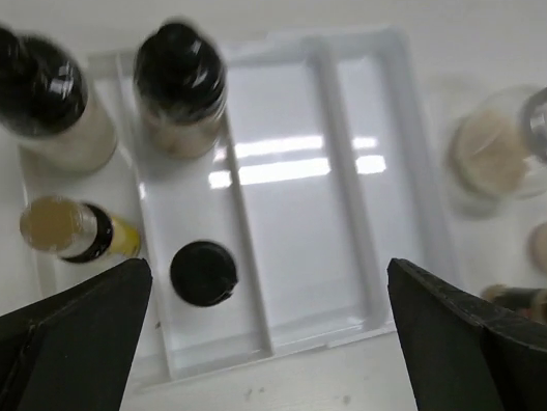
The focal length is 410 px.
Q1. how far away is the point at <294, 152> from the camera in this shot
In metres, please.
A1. Approx. 0.379 meters.

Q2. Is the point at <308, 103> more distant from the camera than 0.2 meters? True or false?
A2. True.

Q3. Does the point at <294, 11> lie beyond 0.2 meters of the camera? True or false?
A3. True.

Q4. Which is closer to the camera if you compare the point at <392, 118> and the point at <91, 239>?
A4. The point at <91, 239>.

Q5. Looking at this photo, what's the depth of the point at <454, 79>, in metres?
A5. Approx. 0.430 meters.

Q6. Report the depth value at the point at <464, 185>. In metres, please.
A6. Approx. 0.412 meters.

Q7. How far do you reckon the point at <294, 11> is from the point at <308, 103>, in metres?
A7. Approx. 0.096 meters.

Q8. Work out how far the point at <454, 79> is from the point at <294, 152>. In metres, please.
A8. Approx. 0.199 meters.

